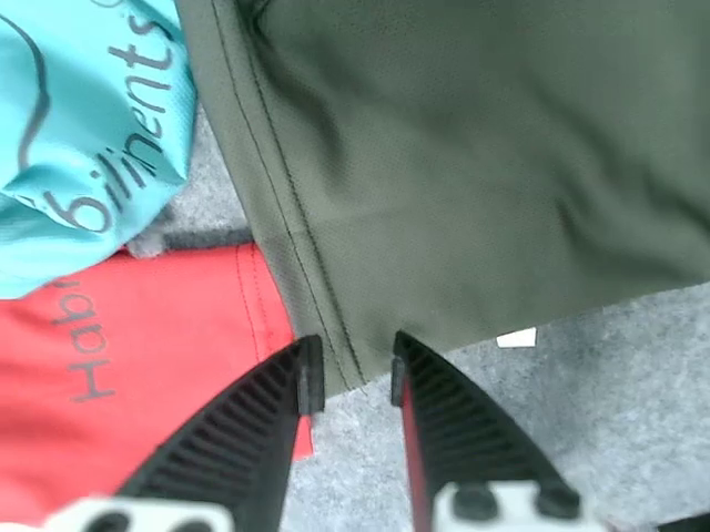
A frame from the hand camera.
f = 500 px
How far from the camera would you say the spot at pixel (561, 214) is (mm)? approx. 187mm
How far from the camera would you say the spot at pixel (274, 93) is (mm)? approx. 157mm
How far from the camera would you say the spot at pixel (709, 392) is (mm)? approx. 244mm
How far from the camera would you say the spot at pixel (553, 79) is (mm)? approx. 161mm
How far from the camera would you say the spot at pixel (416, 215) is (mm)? approx. 182mm
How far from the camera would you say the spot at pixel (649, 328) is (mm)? approx. 215mm
